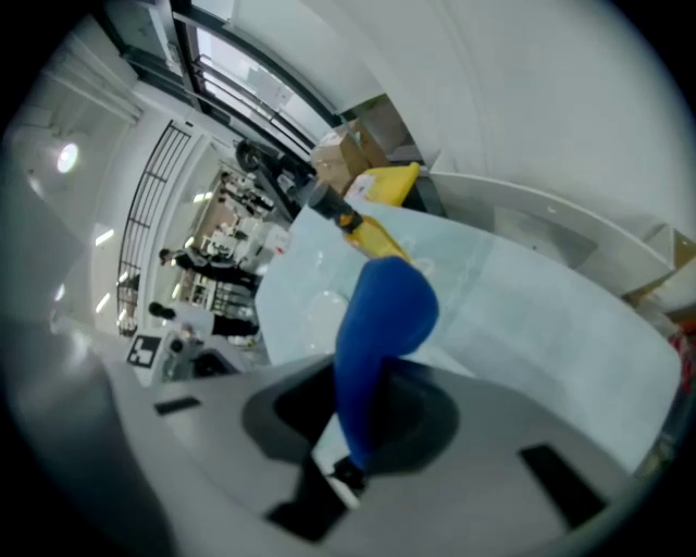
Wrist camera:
Question: Range to the spot at (472,327)? Use meters.
Answer: About 0.20 m.

Question: Less than 2 m between the lens and the spot at (372,126)? Return a boolean.
Answer: True

Question: For this image, determine the depth of the spot at (475,354). Use meters.
Answer: About 0.18 m.

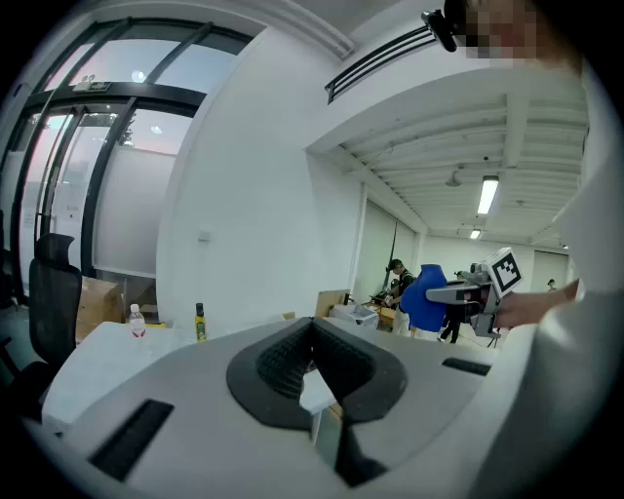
Question: Range to the spot at (287,251)? Use meters.
Answer: About 1.53 m.

Question: Less than 2.7 m between the lens and the spot at (314,184)? Return a boolean.
Answer: True

Question: For this image, determine the depth of the spot at (328,193). Use meters.
Answer: About 1.81 m.

